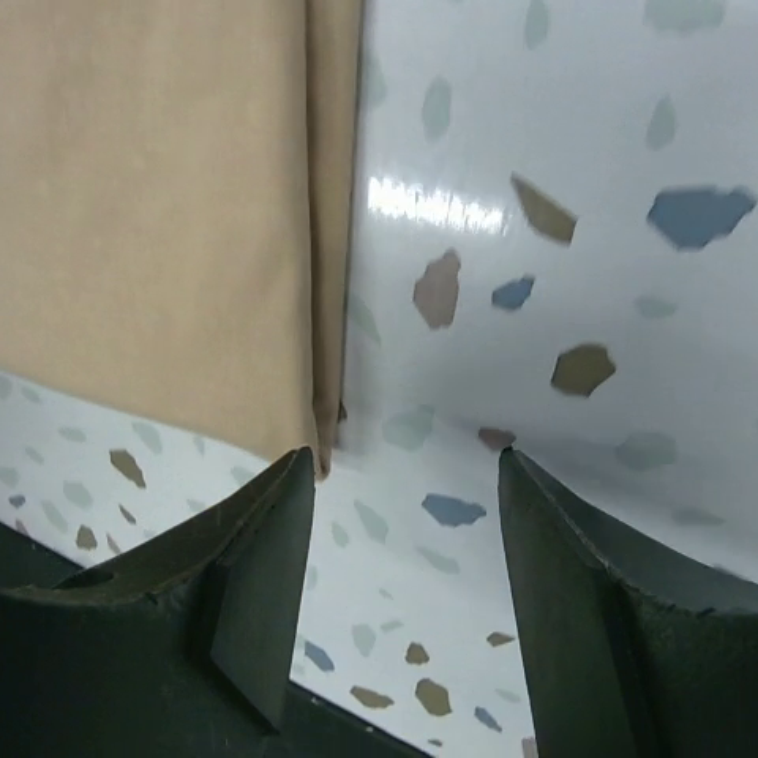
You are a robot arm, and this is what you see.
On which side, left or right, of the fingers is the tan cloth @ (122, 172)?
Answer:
left
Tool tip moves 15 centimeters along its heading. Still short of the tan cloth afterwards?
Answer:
No.
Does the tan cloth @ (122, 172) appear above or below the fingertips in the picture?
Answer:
Above.
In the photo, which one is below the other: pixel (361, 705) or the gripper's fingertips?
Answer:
Pixel (361, 705).
